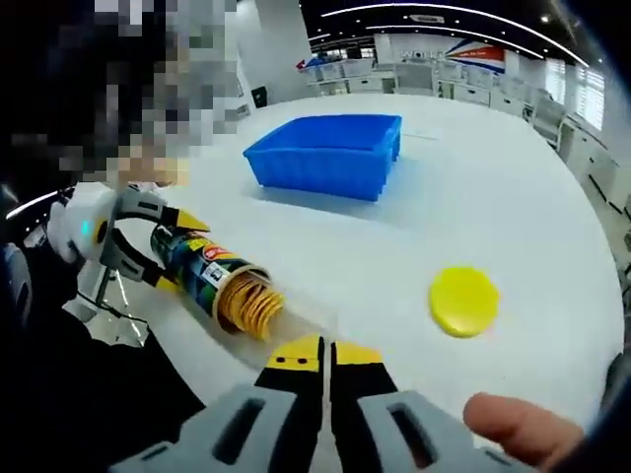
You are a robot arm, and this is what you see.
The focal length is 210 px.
I'm wondering how far the spot at pixel column 401, row 365 is from the spot at pixel column 302, row 95. I need it in mm. -> 3115 millimeters
130 millimeters — is the spot at pixel column 218, row 251 closer than that to the camera? (Y/N) -> N
In the actual world, the spot at pixel column 364, row 116 is how far from the spot at pixel column 218, row 251? I need it in mm. -> Roughly 323 millimeters in a straight line.
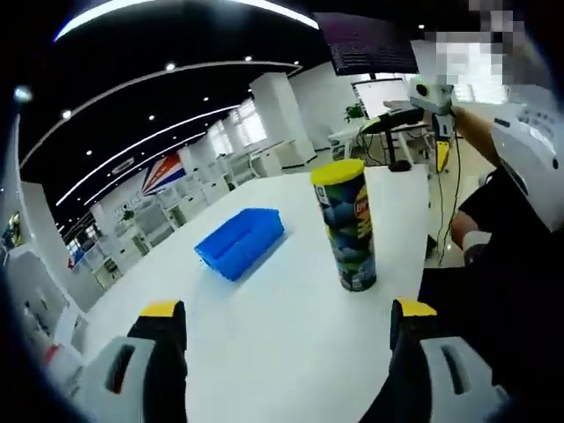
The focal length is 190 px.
I'm wondering how far the spot at pixel column 207, row 241 is from the spot at pixel column 324, row 198. I need it in mm. -> 440 millimeters
400 millimeters — is the spot at pixel column 324, row 198 closer than that to the camera? (Y/N) -> Y
In the actual world, the spot at pixel column 388, row 359 is how far from the spot at pixel column 191, row 198? I need it in mm. -> Roughly 2573 millimeters in a straight line.
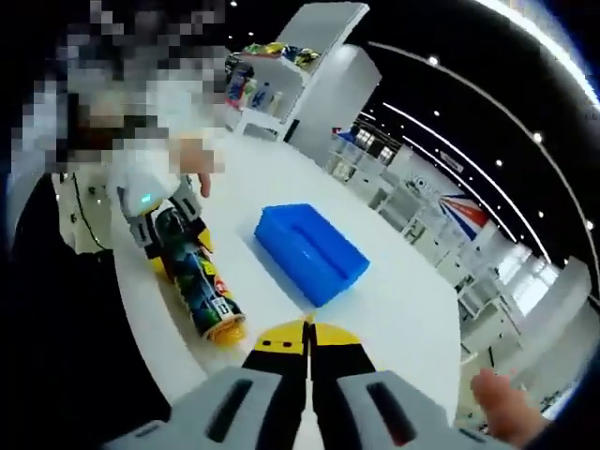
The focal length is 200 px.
I'm wondering how far the spot at pixel column 167, row 291 is from the spot at pixel column 278, row 113. I need it in mm. -> 1305 millimeters
190 millimeters — is the spot at pixel column 304, row 312 closer than that to the camera? (Y/N) -> N
In the actual world, the spot at pixel column 339, row 201 is how far from the spot at pixel column 338, row 131? I need it in mm. -> Roughly 2199 millimeters in a straight line.
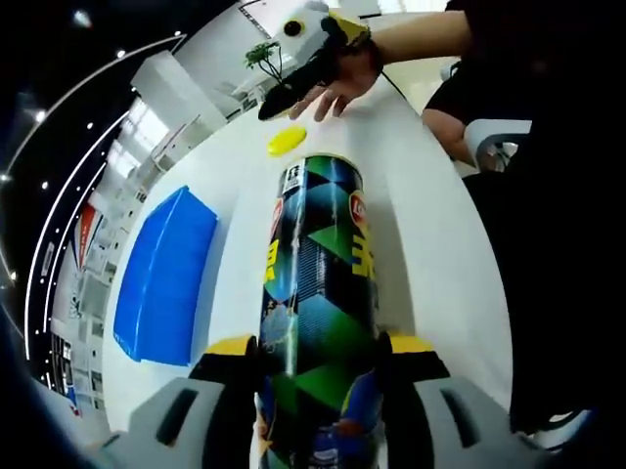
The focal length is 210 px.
I'm wondering how far the spot at pixel column 228, row 324 is from the spot at pixel column 202, row 134. I need it in mm. -> 3740 millimeters
4000 millimeters — is the spot at pixel column 202, row 134 closer than that to the camera? (Y/N) -> Y
In the actual world, the spot at pixel column 335, row 202 is how far from the spot at pixel column 317, row 383? I need it in mm. -> Roughly 91 millimeters in a straight line.
